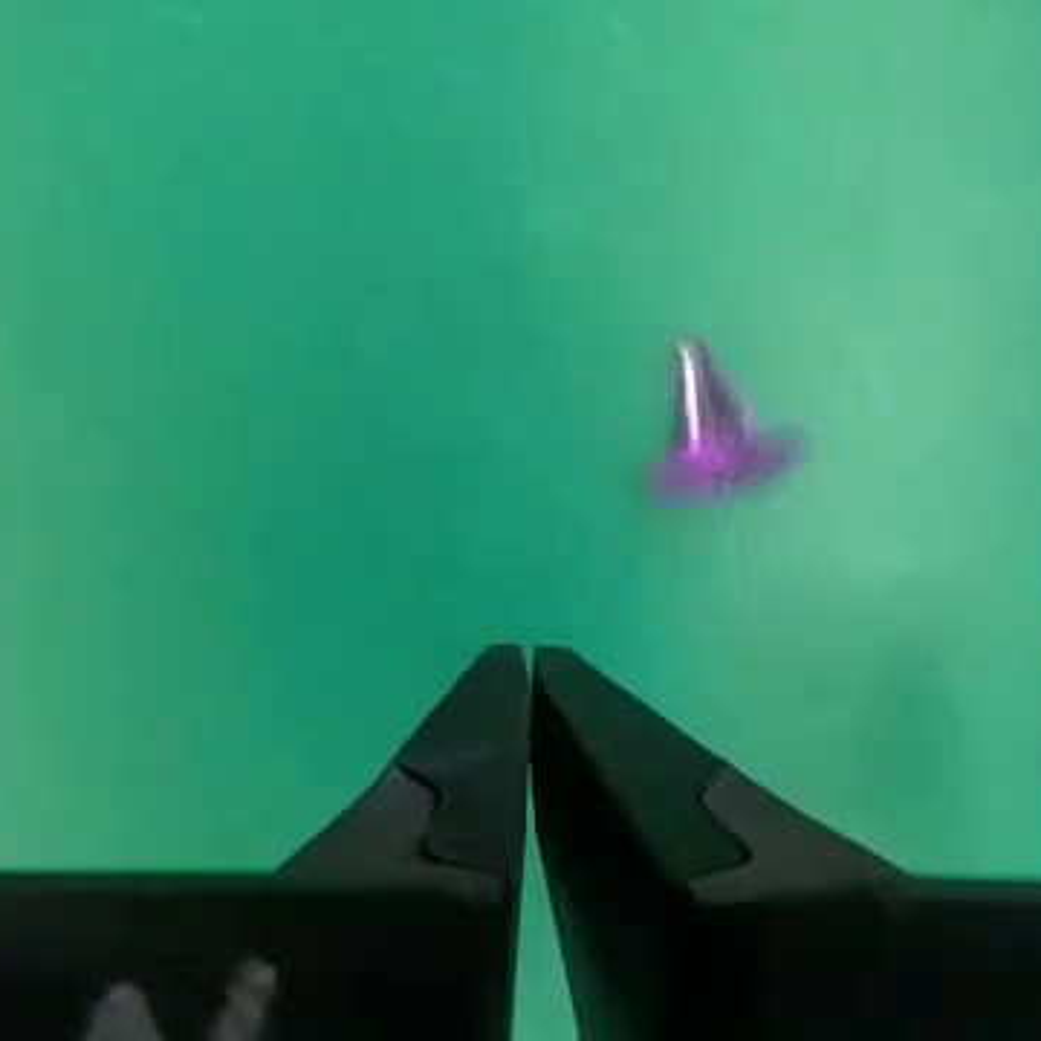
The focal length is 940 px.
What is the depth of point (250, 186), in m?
0.149
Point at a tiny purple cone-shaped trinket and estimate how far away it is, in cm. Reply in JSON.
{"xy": [733, 452], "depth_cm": 14.2}
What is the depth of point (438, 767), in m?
0.073
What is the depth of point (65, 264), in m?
0.153
